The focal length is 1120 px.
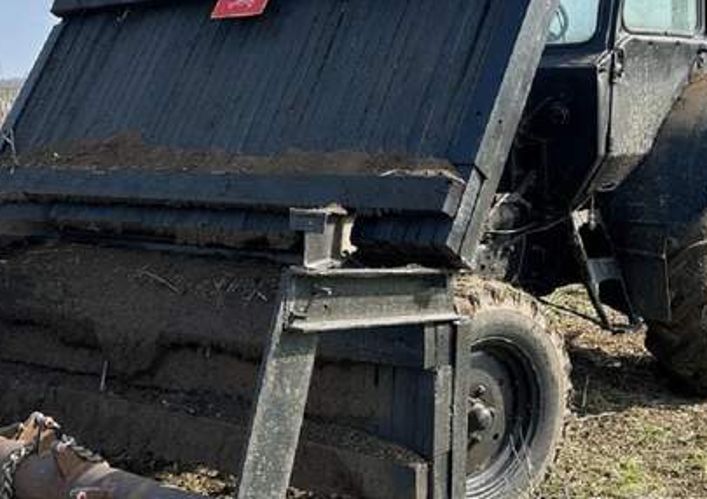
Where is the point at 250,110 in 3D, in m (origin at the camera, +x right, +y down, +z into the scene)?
(-0.41, -0.55, 4.46)

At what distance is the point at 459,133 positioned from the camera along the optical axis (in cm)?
378

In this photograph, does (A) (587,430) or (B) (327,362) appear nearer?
(B) (327,362)

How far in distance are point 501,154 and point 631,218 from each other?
1.77m

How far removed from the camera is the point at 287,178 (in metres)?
4.02

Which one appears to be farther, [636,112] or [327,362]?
[636,112]

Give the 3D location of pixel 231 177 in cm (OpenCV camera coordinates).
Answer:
(-45, -27, 417)

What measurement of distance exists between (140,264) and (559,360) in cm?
168

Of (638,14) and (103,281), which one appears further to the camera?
(638,14)

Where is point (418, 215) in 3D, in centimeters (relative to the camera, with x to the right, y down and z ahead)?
(21, -11, 371)

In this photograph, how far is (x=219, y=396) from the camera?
4.16 meters

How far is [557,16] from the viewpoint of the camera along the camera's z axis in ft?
17.3

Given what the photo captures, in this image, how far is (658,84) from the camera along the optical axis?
17.6 ft

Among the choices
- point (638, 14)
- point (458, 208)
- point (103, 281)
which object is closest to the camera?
point (458, 208)

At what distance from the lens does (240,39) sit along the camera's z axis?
4.75 m

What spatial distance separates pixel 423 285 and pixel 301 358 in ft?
2.02

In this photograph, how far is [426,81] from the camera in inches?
157

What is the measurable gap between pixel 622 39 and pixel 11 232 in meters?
2.82

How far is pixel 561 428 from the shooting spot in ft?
14.4

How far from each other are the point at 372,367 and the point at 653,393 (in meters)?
2.75

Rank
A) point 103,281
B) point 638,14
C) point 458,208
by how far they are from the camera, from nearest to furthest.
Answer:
point 458,208 < point 103,281 < point 638,14

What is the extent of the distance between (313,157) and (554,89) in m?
1.39

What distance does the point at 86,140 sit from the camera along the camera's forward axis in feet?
16.3
